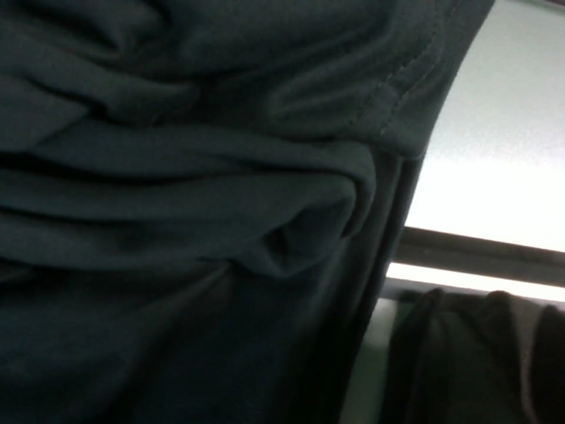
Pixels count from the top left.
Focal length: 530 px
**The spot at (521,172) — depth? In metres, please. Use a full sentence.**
The z-distance from the camera to the spot at (521,172) is 0.157 m.

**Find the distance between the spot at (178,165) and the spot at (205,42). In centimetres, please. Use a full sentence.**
The spot at (178,165) and the spot at (205,42) sit about 2.2 cm from each other.

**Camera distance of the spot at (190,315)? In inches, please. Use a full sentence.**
The estimated depth of the spot at (190,315) from the camera is 4.7 in.

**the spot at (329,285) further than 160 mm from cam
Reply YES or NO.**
NO

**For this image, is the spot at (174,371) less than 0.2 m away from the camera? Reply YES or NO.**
YES

